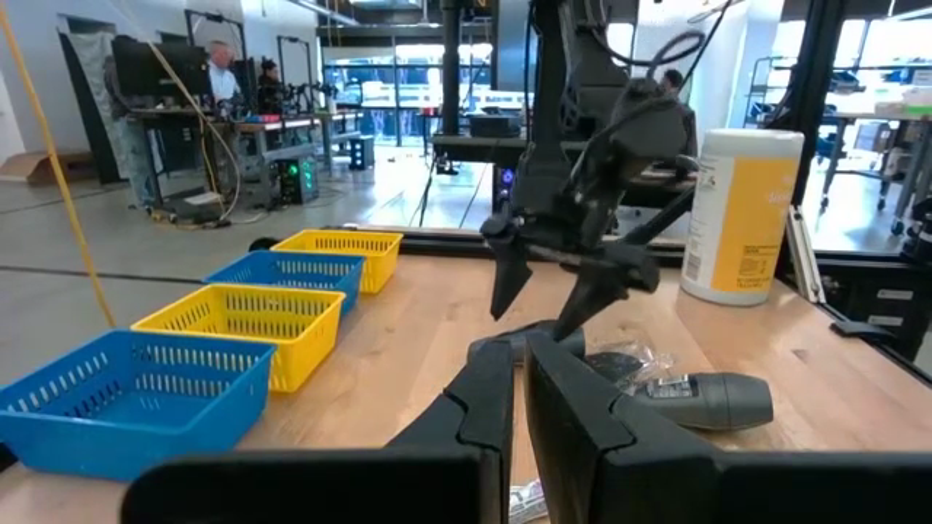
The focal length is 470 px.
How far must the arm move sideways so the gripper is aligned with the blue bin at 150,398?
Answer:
278 mm to the left
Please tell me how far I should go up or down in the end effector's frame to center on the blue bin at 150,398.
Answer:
180 mm down
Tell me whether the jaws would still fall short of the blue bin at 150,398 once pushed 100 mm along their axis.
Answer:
yes
